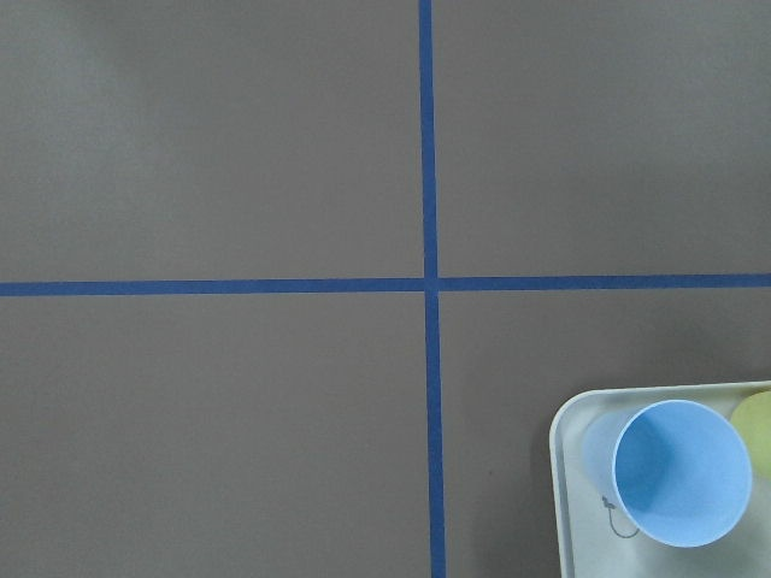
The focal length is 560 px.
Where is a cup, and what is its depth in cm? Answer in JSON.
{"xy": [667, 460], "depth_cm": 36.8}
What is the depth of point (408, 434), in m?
0.388
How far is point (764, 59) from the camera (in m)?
0.434
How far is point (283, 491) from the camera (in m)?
0.381
